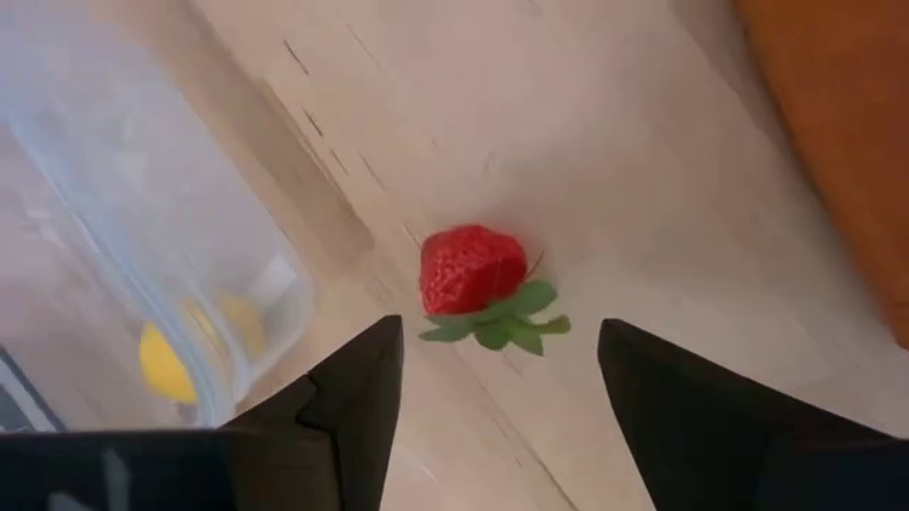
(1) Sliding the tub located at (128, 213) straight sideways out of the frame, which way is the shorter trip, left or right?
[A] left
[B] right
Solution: [A]
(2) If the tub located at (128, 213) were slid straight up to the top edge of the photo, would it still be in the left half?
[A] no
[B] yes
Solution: [B]
